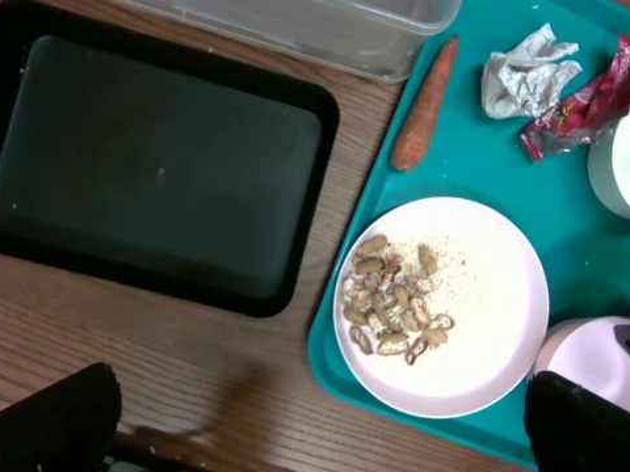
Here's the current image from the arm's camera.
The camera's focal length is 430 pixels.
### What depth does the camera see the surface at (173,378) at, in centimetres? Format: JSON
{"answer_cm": 35.8}

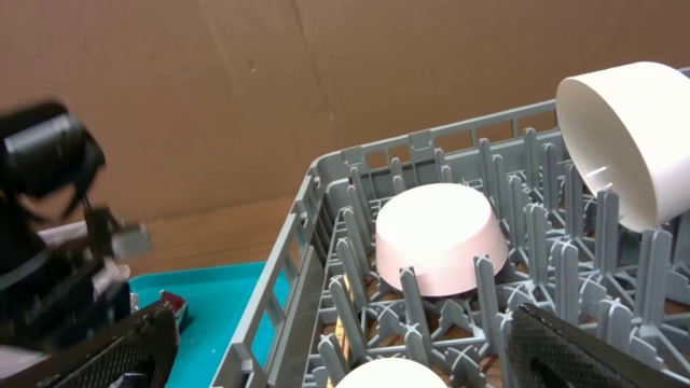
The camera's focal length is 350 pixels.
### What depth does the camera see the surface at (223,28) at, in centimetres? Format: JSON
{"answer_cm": 55.5}

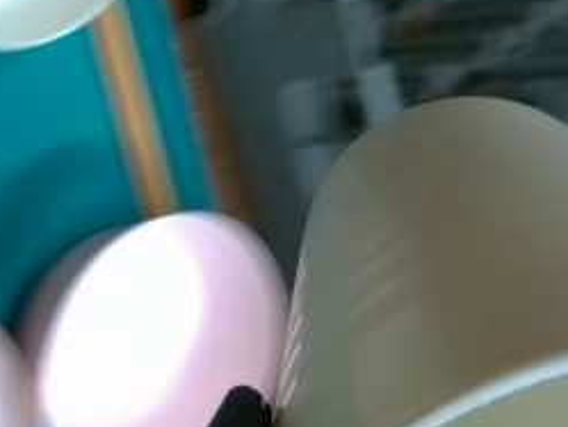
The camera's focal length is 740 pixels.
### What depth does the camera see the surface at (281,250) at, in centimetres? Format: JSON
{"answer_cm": 39.5}

